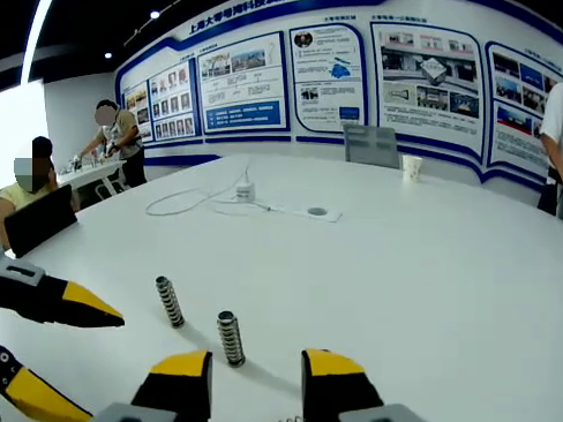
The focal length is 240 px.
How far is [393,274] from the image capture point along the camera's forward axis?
0.939ft

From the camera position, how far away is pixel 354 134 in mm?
1740

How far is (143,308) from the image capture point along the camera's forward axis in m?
0.231

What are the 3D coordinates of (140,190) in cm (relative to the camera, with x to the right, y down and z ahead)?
(-48.4, -8.1, 73.8)

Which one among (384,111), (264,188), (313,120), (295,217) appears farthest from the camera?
(313,120)

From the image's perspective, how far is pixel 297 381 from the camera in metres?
0.159

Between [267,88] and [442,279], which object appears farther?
[267,88]

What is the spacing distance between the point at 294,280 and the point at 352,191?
393mm

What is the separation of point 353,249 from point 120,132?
2497mm

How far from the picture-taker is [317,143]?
223.9 cm

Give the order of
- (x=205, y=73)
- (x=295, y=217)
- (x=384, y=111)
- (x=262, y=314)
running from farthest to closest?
(x=205, y=73)
(x=384, y=111)
(x=295, y=217)
(x=262, y=314)

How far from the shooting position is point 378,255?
331 millimetres

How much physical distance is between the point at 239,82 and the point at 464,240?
2.609 meters

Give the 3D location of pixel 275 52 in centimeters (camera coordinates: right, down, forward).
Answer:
(-2.2, -159.3, 205.4)

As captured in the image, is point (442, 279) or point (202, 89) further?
point (202, 89)

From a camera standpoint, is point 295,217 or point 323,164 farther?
point 323,164

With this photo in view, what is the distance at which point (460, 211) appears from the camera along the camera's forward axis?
49.7 centimetres

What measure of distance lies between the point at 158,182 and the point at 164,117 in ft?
9.684

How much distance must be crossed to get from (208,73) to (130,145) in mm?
1266

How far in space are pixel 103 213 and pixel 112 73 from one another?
4.828 metres

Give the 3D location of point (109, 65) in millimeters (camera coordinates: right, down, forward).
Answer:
(-3223, -3030, 3220)

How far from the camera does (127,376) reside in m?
0.144

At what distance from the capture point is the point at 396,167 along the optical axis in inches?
67.17
